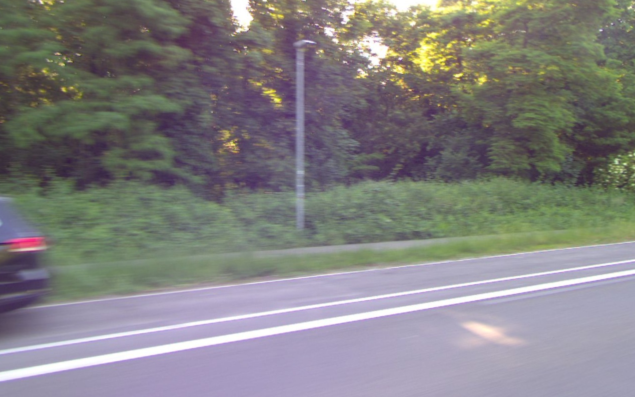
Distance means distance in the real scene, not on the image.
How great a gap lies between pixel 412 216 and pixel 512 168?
33.9 feet

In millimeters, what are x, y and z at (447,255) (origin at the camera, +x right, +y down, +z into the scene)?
(2756, 1159, 10795)

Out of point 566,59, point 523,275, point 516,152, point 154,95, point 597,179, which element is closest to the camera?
point 523,275

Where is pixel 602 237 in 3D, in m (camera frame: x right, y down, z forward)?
(7.90, 1.02, 14.32)

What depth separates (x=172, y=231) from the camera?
11.8 m

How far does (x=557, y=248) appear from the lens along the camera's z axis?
39.1ft

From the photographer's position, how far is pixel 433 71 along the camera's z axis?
34480 millimetres

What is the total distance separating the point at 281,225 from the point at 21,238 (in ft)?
27.6

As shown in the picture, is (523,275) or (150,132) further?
(150,132)

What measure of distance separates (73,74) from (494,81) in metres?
19.2

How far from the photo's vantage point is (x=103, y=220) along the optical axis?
11.2 metres

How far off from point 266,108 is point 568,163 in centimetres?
1749

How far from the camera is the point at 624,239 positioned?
1390 cm

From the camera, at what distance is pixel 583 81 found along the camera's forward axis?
23.1 meters

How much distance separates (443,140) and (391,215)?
14.4 meters

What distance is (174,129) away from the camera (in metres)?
16.7

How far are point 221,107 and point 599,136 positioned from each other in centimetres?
2033

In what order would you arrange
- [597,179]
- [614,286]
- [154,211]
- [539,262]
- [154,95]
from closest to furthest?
1. [614,286]
2. [539,262]
3. [154,211]
4. [154,95]
5. [597,179]

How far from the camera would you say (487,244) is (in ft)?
39.8

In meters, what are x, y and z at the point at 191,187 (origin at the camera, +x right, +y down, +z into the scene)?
(-4.34, -0.35, 16.75)

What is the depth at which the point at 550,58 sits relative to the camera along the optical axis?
2016cm

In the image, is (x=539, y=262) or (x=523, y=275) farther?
(x=539, y=262)

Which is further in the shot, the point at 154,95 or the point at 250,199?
the point at 250,199
